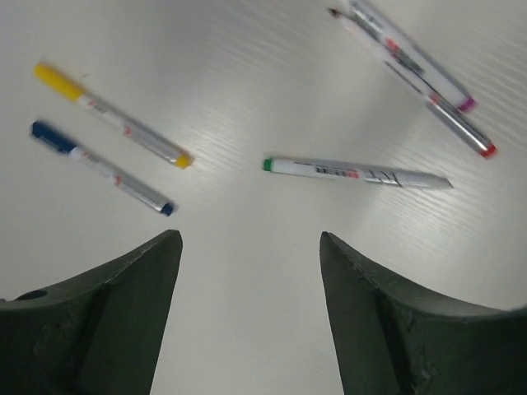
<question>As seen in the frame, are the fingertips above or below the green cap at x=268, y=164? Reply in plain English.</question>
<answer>The fingertips appear below the green cap at x=268, y=164 in the frame.</answer>
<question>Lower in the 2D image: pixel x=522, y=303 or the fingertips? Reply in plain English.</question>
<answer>Pixel x=522, y=303 is lower in the 2D image.</answer>
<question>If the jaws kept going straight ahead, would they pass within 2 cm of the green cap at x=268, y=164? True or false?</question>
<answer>false</answer>
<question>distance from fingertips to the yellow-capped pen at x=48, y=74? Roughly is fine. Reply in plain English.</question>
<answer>Around 23 cm, I'd say.</answer>
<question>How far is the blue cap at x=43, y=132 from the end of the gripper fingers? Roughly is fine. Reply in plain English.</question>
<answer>I estimate 24 cm.</answer>
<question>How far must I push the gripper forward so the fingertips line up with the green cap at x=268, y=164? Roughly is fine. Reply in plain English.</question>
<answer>Around 9 cm forward.</answer>
